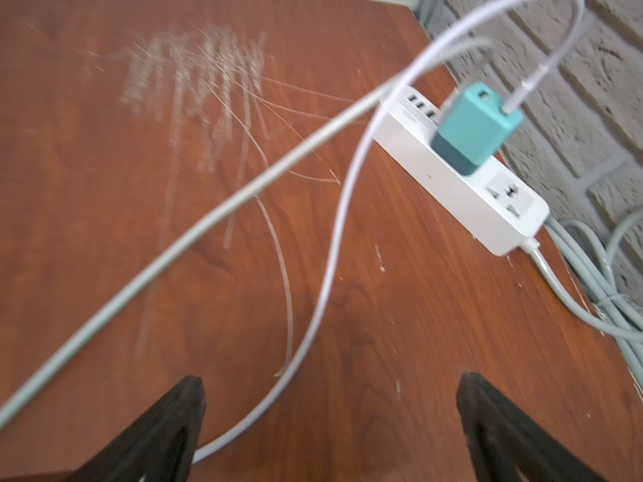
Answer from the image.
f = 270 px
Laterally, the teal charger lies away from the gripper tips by 10.0 centimetres right.
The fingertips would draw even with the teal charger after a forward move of 14.4 centimetres.
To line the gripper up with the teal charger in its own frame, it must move 6.6 centimetres up.
